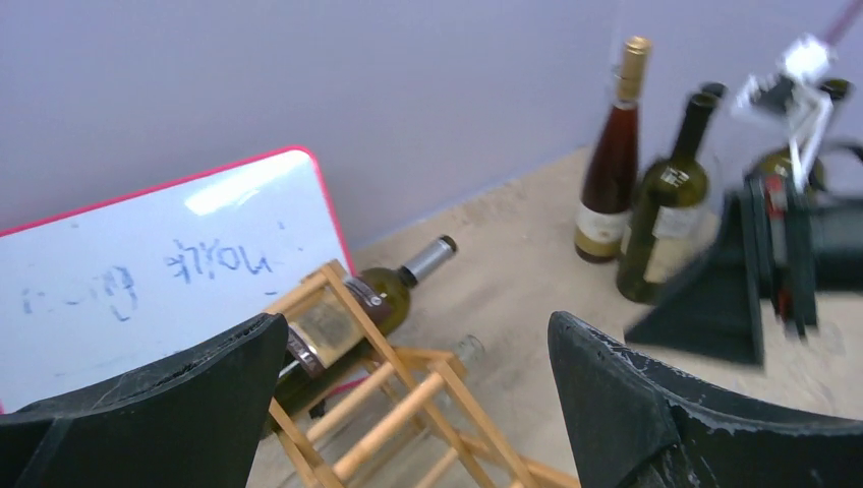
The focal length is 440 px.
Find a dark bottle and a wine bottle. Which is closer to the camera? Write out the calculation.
Dark bottle: pixel (328, 345), depth ≈ 38.8 cm
Wine bottle: pixel (613, 170), depth ≈ 56.2 cm
Depths: 38.8 < 56.2
Answer: dark bottle
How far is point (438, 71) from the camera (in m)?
0.659
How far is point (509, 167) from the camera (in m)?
0.851
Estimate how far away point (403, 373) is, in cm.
39.3
